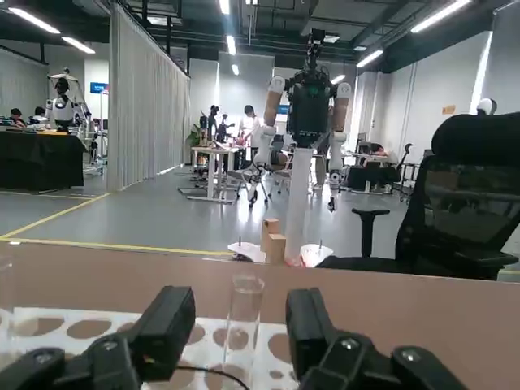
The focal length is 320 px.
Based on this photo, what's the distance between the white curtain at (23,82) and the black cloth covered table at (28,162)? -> Estimated: 3089 mm.
